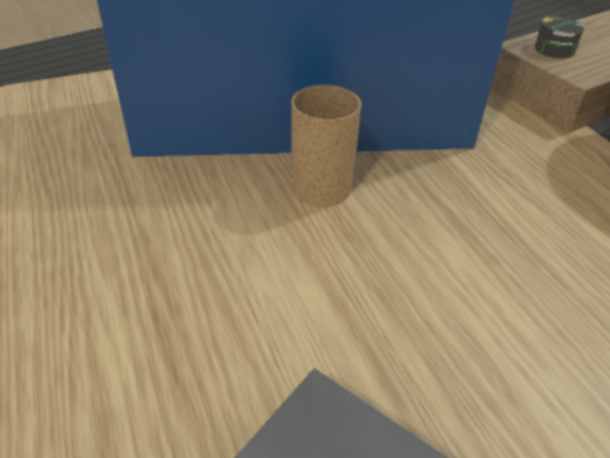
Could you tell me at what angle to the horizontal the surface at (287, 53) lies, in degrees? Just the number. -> 90
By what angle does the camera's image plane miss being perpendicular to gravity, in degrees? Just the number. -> 47
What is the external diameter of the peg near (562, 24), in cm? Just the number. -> 2.9
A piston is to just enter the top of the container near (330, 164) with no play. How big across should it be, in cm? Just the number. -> 3.4
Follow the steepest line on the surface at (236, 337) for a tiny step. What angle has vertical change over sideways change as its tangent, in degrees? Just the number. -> 0
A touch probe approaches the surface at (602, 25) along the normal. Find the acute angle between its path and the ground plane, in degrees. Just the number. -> 90
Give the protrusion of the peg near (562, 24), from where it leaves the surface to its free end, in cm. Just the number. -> 1.9
